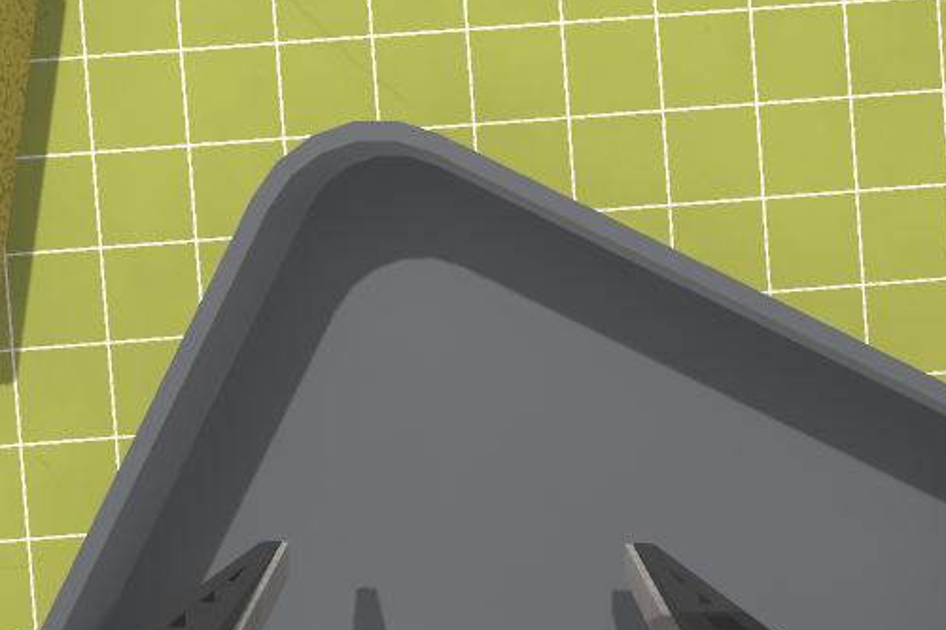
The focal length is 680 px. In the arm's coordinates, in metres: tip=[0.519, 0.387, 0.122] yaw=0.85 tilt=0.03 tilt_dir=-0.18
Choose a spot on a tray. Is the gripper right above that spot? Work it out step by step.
Tray: pixel (521, 472)
Where the gripper would land: (453, 448)
Error right in the picture ≈ 0.017 m
Error up in the picture ≈ -0.006 m
Picture right, in the arm's axes = (cos(yaw), sin(yaw)) = (cos(0.85), sin(0.85)) = (0.660, 0.751)
Picture up, in the arm's axes = (-sin(yaw), cos(yaw)) = (-0.751, 0.660)
Move = error right · picture right + error up · picture up = 0.017 · (0.660, 0.751) + (-0.006) · (-0.751, 0.660) = (0.016, 0.009) m
Target = tip + move = (0.519, 0.387) + (0.016, 0.009) = (0.535, 0.396) m
Length of the move = √(0.016² + 0.009²) = 0.018 m
Lined up (within 0.02 m)? 0.018 < 0.02, so yes
